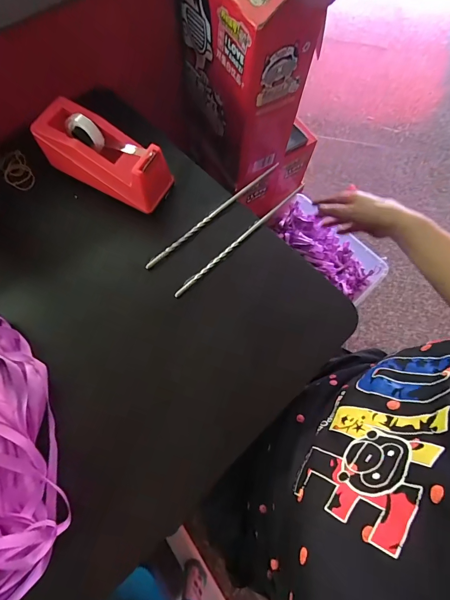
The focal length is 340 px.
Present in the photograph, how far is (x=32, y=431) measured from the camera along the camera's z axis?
12.75 inches

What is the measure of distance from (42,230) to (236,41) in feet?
1.181

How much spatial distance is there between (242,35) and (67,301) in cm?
42.1

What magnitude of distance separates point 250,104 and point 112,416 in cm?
50.3

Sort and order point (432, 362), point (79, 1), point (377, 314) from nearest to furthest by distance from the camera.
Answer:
point (432, 362) < point (79, 1) < point (377, 314)

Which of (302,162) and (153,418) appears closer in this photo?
(153,418)

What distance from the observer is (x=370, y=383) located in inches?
11.97

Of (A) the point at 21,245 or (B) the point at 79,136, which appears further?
(A) the point at 21,245

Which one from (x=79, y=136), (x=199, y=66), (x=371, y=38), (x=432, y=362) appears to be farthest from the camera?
(x=371, y=38)

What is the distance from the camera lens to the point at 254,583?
0.436 m

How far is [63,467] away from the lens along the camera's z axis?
467 mm

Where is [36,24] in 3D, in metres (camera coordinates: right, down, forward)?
(-0.245, -0.360, 0.438)

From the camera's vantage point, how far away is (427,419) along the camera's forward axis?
230 millimetres

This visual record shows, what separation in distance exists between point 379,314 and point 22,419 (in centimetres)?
120.2

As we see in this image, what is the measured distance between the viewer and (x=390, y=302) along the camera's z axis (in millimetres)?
1260

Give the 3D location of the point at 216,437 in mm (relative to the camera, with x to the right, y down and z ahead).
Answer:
(-13, 214, 523)

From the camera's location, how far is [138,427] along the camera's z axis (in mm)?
515

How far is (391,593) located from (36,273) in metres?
0.518

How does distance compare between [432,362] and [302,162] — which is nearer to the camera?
[432,362]

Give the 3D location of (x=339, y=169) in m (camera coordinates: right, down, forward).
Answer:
(0.494, -0.564, 1.448)

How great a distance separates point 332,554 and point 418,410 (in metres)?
0.115

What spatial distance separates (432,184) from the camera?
1.510 m

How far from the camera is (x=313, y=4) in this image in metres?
0.374
